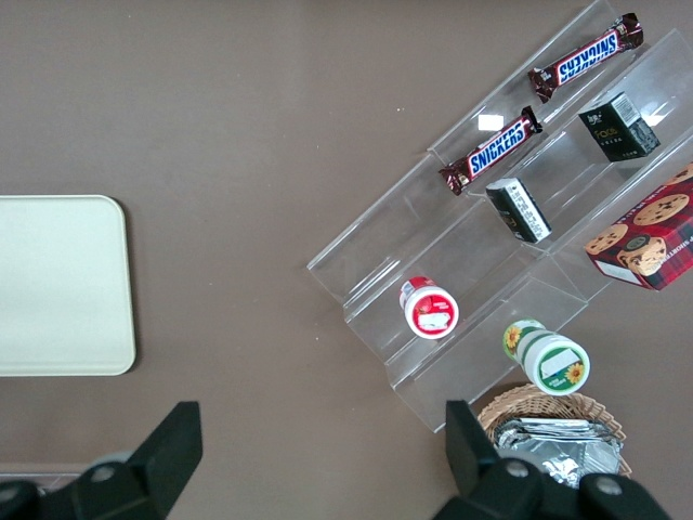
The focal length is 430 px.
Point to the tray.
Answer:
(61,285)

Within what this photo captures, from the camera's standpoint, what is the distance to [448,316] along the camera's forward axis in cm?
41.1

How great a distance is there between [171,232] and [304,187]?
0.194 meters

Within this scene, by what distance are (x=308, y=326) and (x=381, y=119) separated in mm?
302

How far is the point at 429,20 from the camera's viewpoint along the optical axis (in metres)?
0.553

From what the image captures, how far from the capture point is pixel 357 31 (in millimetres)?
554

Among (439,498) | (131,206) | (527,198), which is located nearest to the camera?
(527,198)

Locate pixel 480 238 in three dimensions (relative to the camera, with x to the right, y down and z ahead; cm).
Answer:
(17.5, -2.5, 59.2)

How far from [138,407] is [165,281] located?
19.8cm

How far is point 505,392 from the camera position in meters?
0.611

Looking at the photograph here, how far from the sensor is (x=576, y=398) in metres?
0.585

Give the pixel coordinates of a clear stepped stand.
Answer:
(508, 217)

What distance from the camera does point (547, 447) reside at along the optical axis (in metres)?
0.568

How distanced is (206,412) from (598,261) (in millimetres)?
569

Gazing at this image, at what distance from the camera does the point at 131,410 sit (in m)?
0.635

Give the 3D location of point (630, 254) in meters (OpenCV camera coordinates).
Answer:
(0.235, -0.002, 0.367)

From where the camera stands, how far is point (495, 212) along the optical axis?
58.1 cm

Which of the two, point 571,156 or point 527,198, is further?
point 571,156
